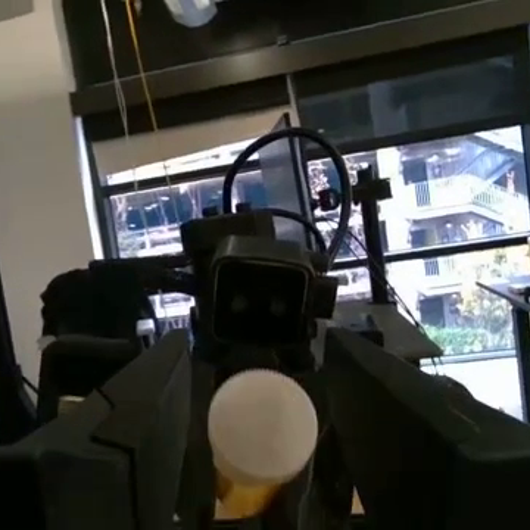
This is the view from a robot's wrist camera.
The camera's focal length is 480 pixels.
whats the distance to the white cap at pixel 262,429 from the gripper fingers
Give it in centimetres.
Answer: Around 2.0 cm, I'd say.
